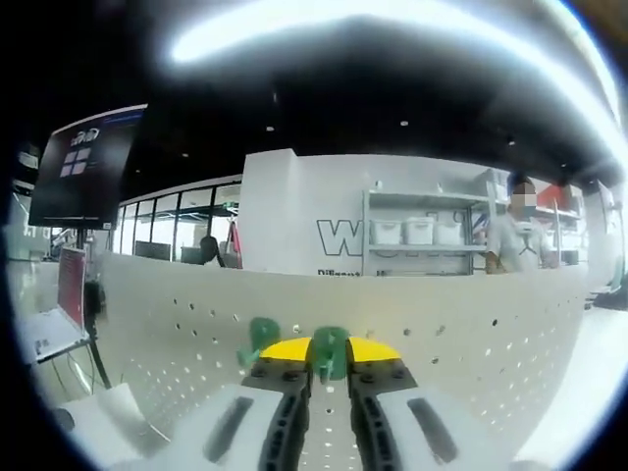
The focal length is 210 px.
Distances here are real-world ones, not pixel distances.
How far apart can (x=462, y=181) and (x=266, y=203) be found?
2777 mm

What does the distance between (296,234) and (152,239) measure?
407.9 cm

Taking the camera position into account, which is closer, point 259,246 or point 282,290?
point 282,290

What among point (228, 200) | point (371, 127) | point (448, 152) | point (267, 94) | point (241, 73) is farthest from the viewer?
point (228, 200)

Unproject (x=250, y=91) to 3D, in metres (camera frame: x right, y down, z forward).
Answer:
(-0.807, -1.590, 1.677)

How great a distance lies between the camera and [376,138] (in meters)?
2.431

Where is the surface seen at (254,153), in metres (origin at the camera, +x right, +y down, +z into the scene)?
(-1.064, -1.297, 2.750)

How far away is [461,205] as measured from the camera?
2183mm

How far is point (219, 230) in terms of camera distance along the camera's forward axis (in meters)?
3.516

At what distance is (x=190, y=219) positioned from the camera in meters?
3.677

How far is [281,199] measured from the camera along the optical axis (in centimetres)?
259.5

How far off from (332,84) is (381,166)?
1335 millimetres

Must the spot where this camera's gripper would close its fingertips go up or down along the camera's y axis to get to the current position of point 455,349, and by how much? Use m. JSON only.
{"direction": "down", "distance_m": 0.026}

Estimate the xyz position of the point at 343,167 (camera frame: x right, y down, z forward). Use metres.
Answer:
(0.239, -1.020, 2.737)

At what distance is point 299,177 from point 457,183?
227.1 centimetres

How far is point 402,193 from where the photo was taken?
1984 millimetres

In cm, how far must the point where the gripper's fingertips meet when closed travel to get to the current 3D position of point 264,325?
5.9

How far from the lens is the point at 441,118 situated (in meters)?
1.854

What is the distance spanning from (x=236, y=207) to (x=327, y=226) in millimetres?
1883

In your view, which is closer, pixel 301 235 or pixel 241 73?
pixel 241 73

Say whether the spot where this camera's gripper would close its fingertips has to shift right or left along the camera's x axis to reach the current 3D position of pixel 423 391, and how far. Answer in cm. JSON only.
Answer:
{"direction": "right", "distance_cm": 2.1}

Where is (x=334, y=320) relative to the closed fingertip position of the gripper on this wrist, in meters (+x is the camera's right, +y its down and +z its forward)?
(-0.006, -0.002, 0.006)

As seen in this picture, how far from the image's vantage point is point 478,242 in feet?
7.033

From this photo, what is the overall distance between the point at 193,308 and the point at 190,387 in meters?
0.106

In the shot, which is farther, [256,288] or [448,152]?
[448,152]

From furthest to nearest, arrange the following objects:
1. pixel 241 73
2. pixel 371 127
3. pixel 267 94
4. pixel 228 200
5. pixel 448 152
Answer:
pixel 228 200
pixel 448 152
pixel 371 127
pixel 267 94
pixel 241 73

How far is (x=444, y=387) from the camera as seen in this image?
0.379 ft
